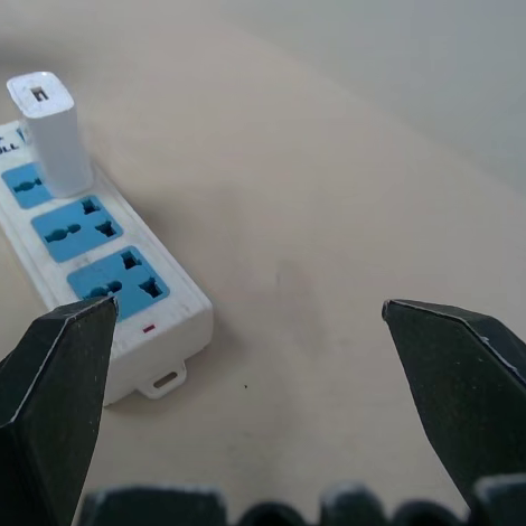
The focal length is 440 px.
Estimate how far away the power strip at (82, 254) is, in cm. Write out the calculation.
True size ≈ 5.9 cm
Edges: (33, 283), (141, 220)
Apparent size = √((141 - 33)² + (283 - 220)²) = 125 px
Depth = focal length · true size / apparent size = 440 · 5.9 / 125 = 20.8 cm
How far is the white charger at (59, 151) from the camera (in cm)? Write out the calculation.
True size ≈ 6.0 cm
Edges: (33, 73), (74, 194)
Apparent size = √((74 - 33)² + (194 - 73)²) = 128 px
Depth = focal length · true size / apparent size = 440 · 6.0 / 128 = 20.6 cm
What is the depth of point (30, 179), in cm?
22.9
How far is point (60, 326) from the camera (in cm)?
7.5
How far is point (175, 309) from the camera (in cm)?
18.7
